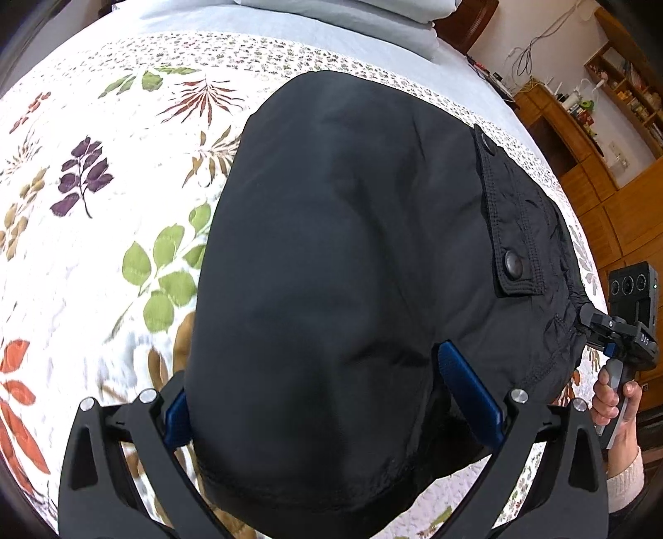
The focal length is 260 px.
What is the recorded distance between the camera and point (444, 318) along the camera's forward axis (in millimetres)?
127

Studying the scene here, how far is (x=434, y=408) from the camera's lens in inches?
3.90

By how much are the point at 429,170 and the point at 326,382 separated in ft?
0.485

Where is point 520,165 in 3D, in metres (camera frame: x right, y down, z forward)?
(0.455, -0.267, 0.453)

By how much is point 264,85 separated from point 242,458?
1.188 ft

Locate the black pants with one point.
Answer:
(352, 248)

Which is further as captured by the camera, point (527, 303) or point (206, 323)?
point (527, 303)

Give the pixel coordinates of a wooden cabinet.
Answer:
(598, 176)

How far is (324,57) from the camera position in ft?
1.146

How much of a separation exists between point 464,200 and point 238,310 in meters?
0.159

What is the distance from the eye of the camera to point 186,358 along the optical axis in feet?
0.404

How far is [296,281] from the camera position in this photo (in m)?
0.089

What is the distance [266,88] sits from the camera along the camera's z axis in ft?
0.822

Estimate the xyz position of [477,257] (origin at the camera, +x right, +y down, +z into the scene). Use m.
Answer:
(0.092, -0.011, 0.144)

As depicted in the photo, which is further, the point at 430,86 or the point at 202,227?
the point at 430,86

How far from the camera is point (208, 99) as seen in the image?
0.209m

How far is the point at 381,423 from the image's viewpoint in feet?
0.275

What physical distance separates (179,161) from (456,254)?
0.221 meters

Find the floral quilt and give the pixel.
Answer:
(103, 248)
